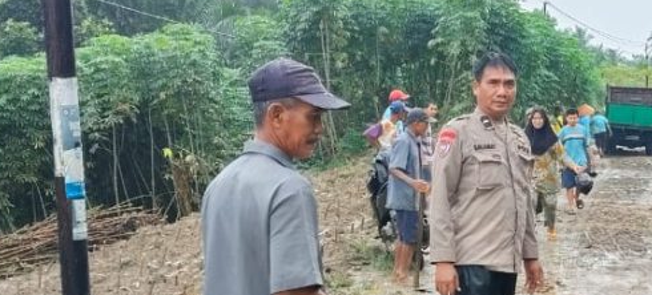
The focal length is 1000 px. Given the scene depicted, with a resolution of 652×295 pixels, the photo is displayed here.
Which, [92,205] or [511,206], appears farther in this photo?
[92,205]

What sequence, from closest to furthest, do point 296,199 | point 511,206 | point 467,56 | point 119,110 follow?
point 296,199 < point 511,206 < point 119,110 < point 467,56

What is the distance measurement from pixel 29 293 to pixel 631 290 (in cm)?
598

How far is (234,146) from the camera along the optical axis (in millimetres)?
20377

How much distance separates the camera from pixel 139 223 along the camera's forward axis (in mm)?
16173

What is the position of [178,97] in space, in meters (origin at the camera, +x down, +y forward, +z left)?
(-0.89, 19.23, 2.62)

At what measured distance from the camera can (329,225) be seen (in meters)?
12.8

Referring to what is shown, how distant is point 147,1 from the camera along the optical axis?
1273 inches

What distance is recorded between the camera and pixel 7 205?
58.5 feet

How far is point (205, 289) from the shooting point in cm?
297

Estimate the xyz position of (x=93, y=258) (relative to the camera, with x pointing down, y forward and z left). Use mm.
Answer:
(1365, 12792, 2763)

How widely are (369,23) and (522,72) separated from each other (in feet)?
14.3

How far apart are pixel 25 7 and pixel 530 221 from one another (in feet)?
86.4

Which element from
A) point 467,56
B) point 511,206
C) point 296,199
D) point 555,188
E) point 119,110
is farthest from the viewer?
point 467,56

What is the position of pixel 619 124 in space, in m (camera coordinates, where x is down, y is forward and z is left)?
(-0.75, 29.43, -8.79)

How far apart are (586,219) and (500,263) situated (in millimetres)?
9860

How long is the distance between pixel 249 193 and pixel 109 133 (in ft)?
54.3

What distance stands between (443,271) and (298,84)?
186 centimetres

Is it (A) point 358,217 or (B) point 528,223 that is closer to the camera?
(B) point 528,223

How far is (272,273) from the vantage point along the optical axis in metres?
2.76

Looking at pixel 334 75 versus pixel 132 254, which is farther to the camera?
pixel 334 75

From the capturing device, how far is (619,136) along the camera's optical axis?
98.3ft

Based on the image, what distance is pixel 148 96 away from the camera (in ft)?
62.6
